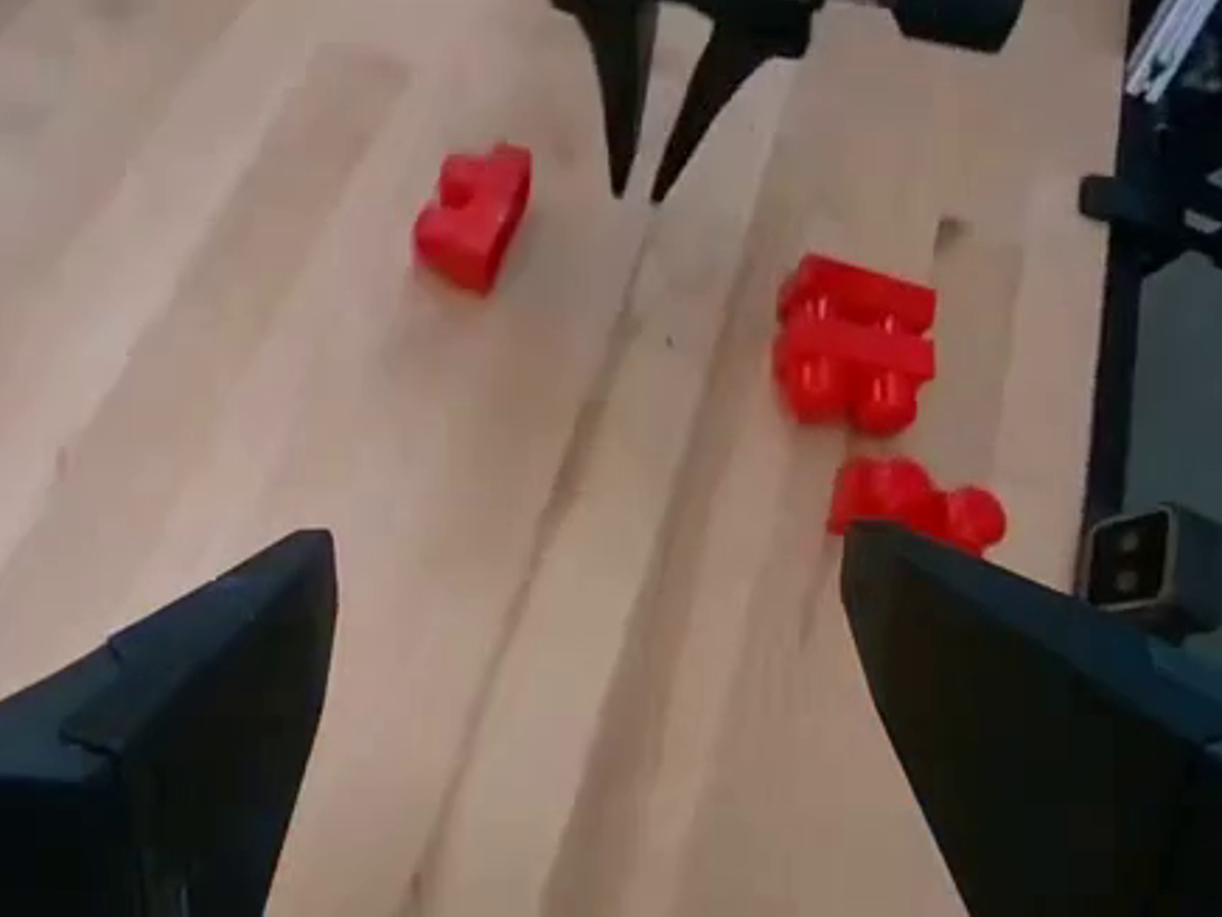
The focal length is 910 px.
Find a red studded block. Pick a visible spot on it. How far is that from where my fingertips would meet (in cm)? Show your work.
Where the fingertips would meet: at (576, 580), depth ≈ 11.0 cm
Red studded block: at (469, 220), depth ≈ 39.9 cm
Ahead = object depth - fingertip depth = 39.9 - 11.0 = 28.9 cm
Right of the fingertips ≈ -2.0 cm
Down from the fingertips ≈ -10.8 cm
Distance = sqrt(ahead^2 + right^2 + down^2) = sqrt(28.9^2 + (-2.0)^2 + (-10.8)^2) = 30.9 cm
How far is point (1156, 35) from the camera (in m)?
0.517
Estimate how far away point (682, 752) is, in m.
0.351
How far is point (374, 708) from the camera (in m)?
0.342
